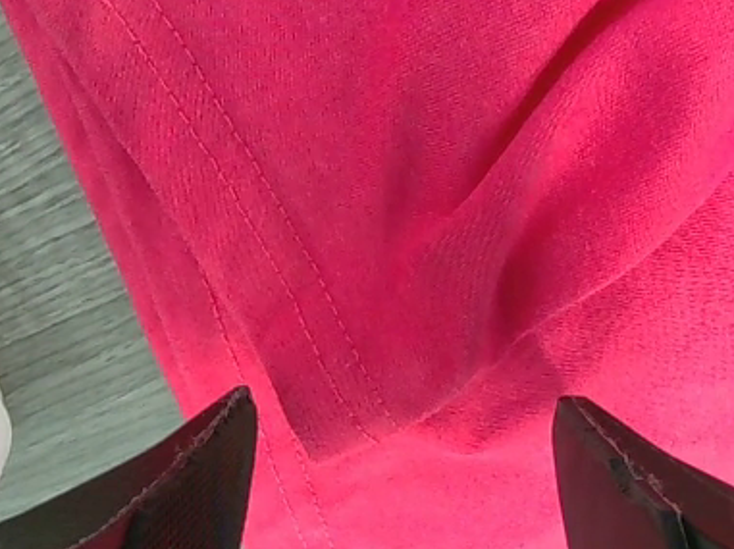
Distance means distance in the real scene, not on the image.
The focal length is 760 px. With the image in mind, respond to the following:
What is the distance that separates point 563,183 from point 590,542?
0.187 feet

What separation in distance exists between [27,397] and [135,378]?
0.03 meters

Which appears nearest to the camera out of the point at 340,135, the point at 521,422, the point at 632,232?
the point at 632,232

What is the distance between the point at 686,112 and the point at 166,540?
9.2cm

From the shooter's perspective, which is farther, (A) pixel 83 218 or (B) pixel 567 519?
(A) pixel 83 218

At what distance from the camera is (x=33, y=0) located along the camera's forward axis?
13.5 cm

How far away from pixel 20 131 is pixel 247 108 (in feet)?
0.16

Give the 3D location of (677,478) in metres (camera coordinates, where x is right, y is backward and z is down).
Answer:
(0.041, -0.095, 0.027)

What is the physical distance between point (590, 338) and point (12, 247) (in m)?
0.12

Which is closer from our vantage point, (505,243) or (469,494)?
(505,243)

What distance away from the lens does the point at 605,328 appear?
0.15m

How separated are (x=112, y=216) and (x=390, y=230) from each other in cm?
5.8

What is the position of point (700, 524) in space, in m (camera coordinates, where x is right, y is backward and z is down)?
(0.036, -0.079, 0.027)

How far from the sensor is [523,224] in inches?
4.96

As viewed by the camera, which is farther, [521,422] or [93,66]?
[521,422]

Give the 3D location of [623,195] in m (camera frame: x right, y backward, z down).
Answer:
(0.040, -0.116, -0.012)

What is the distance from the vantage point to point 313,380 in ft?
0.51

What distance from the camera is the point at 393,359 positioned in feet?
0.49

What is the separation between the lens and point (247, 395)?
0.15 m

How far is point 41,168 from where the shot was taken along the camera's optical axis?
0.16m

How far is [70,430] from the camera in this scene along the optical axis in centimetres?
18.7

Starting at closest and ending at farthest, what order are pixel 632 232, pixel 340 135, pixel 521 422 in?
pixel 632 232, pixel 340 135, pixel 521 422

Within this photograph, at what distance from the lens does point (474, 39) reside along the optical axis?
0.12m
